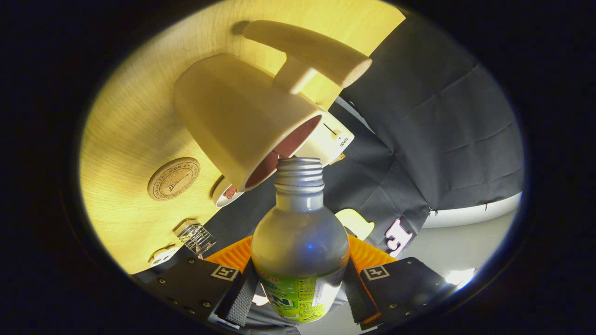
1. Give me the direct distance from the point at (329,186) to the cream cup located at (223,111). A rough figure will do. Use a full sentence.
Taking depth into account, the point at (329,186) and the cream cup located at (223,111) are 0.73 metres apart.
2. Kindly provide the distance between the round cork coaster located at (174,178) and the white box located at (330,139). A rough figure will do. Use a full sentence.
In the real scene, the round cork coaster located at (174,178) and the white box located at (330,139) are separated by 0.36 metres, point to point.
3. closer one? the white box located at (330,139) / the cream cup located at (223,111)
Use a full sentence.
Measured from the camera, the closer of the white box located at (330,139) and the cream cup located at (223,111) is the cream cup.
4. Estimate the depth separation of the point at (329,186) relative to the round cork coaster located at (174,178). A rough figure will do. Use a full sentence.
The point at (329,186) is more remote from the camera than the round cork coaster located at (174,178) by 0.60 metres.
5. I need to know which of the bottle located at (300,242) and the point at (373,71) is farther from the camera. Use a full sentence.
Between the bottle located at (300,242) and the point at (373,71), the more distant from the lens is the point at (373,71).
